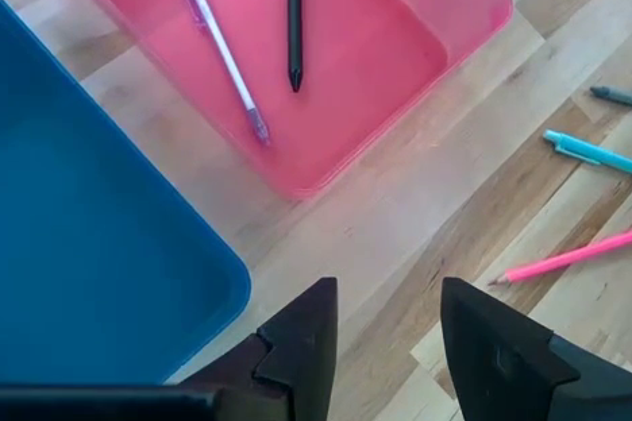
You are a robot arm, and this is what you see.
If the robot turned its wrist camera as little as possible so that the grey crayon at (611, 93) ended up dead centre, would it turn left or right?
Right.

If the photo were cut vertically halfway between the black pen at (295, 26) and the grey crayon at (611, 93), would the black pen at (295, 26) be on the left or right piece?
Left.

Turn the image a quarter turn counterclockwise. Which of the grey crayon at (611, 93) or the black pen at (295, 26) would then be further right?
The grey crayon.

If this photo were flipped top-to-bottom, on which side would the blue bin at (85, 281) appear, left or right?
Left.

